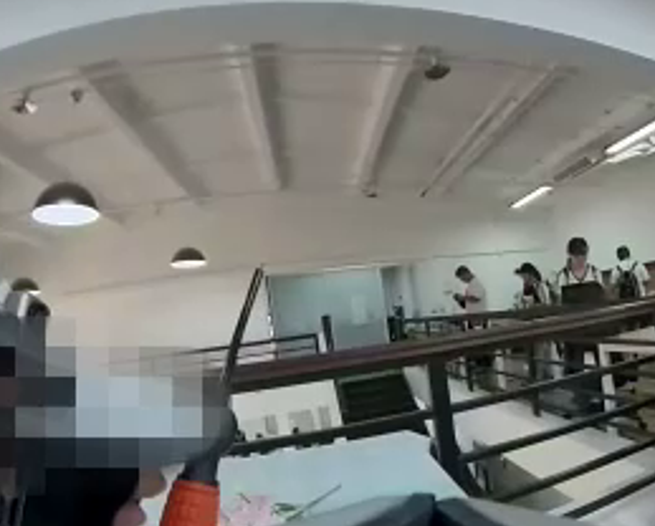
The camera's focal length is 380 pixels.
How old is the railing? I can't tell the railing's age from a photo.
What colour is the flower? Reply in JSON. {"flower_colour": "pink"}
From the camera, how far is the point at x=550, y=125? 4.41 m
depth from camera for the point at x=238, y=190 5.99 m
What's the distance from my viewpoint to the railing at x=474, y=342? 1.13 m
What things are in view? People, railings, ceiling lamps, a pink flower, a pale blue surface
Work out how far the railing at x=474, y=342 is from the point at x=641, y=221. 5.46 m
